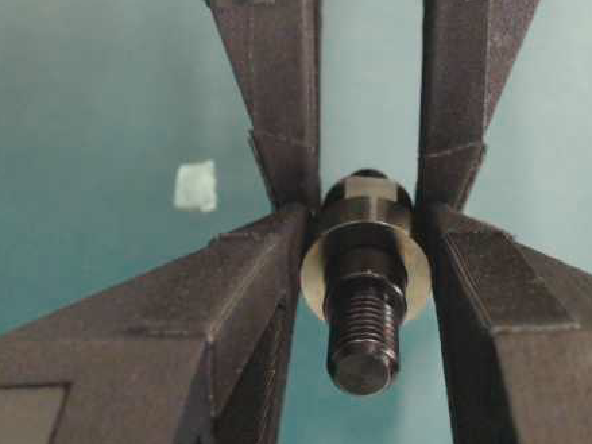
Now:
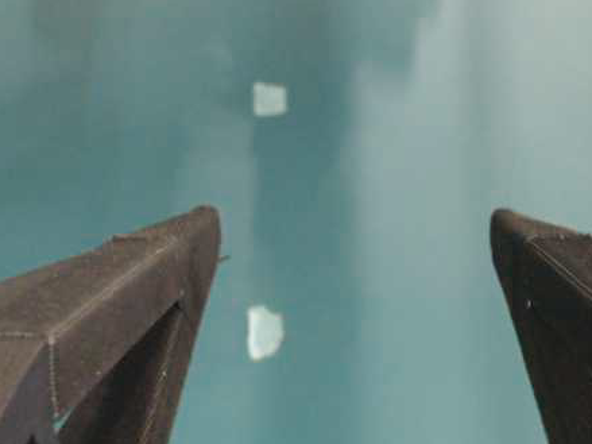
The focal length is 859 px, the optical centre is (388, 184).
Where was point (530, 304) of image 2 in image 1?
on the gripper
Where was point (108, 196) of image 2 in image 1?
out of view
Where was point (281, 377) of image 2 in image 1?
out of view
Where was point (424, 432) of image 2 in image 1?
out of view
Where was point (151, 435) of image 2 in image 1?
on the gripper
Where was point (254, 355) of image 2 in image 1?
out of view
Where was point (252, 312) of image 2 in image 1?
out of view
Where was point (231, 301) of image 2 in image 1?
out of view
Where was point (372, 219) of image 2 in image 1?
out of view
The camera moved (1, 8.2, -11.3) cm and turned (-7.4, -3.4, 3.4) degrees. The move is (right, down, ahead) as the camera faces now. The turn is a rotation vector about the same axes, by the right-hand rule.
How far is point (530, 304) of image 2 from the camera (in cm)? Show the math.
Same point in image 1: it moves with the camera, so can't triangulate
Depth ≈ 13.3 cm
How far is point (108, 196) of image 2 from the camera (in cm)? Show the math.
Same point in image 1: out of view, so can't triangulate
Depth ≈ 30.5 cm
